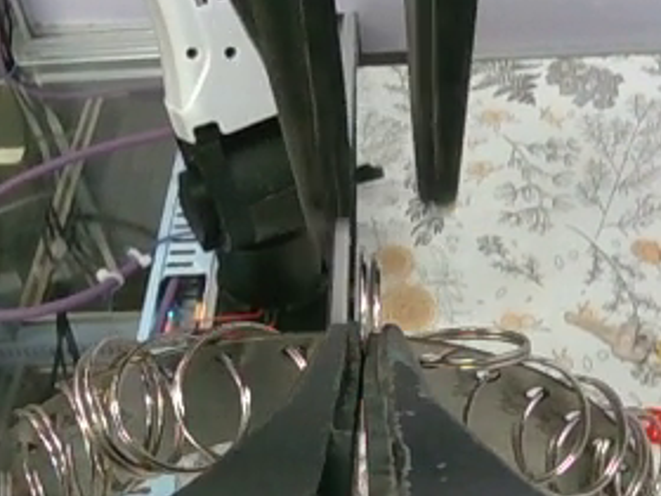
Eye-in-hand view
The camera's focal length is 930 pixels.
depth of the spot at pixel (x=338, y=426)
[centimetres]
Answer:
10.0 centimetres
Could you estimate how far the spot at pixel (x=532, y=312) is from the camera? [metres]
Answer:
0.558 metres
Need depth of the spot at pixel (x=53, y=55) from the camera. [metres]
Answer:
0.791 metres
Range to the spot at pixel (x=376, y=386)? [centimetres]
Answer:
11.5 centimetres
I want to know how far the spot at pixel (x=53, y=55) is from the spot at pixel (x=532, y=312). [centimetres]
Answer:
47.2 centimetres
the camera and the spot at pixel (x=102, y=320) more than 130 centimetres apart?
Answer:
No
